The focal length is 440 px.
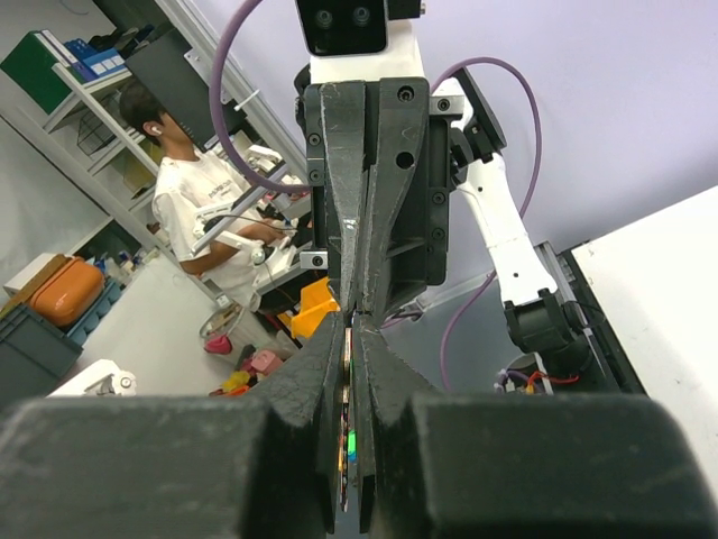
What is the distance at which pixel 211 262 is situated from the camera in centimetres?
160.9

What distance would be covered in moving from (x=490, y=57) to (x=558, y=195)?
0.915 ft

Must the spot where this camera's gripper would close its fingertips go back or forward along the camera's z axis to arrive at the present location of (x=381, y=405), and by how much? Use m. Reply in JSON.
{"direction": "back", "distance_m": 0.077}

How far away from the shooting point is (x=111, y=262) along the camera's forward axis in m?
2.767

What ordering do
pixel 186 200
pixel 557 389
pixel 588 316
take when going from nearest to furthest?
pixel 557 389
pixel 588 316
pixel 186 200

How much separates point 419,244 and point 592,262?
0.646 meters

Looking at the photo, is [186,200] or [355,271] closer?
[355,271]

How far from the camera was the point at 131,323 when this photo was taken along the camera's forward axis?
7.971ft

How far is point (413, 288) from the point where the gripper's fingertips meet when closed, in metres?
0.070

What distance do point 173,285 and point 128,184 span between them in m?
0.791

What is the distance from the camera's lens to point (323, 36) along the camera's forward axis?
0.213m

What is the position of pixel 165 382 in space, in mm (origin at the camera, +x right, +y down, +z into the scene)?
(-1050, 628, 2413)

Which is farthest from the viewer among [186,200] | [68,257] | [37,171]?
[37,171]

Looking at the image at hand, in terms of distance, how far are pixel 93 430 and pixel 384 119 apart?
0.604 feet

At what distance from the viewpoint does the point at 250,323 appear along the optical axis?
2784 millimetres

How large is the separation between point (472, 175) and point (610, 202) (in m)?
0.383

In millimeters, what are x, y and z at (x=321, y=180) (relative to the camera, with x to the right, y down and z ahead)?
(-18, -44, 222)

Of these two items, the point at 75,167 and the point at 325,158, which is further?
the point at 75,167

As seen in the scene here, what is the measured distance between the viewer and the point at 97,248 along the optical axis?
279.5cm

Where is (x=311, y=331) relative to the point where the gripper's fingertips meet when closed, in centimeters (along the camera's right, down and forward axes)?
(-11.1, 14.2, 96.4)

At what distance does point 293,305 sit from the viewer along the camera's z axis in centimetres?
164.1

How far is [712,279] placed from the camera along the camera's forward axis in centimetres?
59.1

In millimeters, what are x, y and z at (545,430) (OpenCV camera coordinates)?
(14, 12, 32)

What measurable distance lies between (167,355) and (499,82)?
2371 millimetres

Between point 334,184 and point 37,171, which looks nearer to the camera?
point 334,184

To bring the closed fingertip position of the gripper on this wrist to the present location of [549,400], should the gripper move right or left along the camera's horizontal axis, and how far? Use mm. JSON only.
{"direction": "right", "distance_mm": 18}

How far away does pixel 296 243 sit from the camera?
163.1 centimetres
